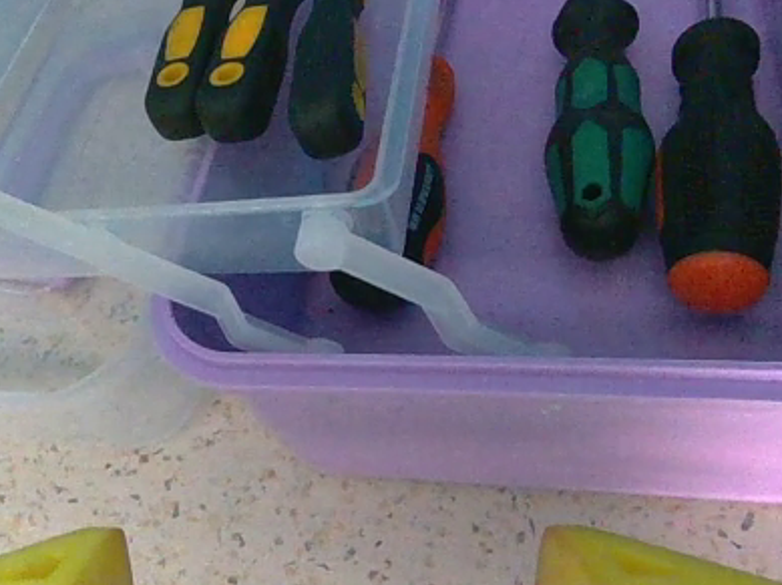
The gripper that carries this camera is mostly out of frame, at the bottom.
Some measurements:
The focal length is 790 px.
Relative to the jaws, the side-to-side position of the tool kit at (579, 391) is 4.3 cm to the right.
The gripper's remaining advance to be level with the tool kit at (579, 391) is 4.4 cm.
